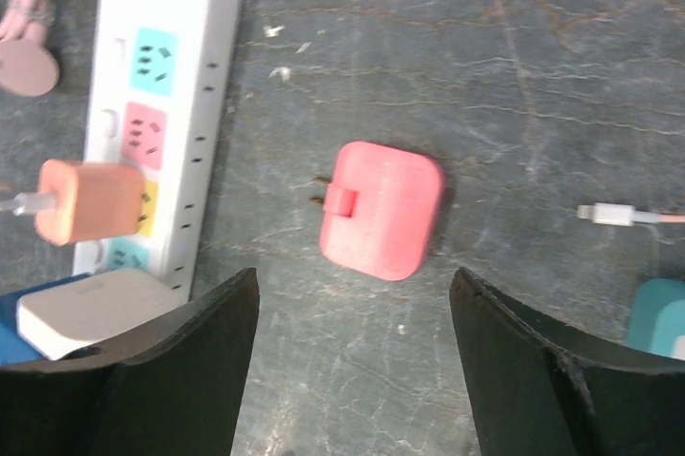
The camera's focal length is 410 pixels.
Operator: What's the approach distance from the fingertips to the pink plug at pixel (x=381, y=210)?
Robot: 56 mm
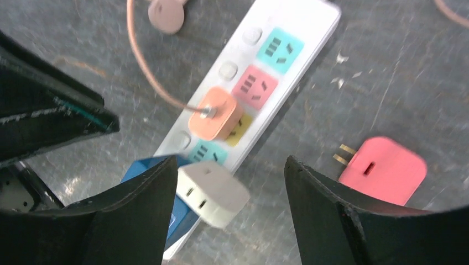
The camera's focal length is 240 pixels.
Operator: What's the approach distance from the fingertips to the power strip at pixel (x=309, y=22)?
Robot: 136 mm
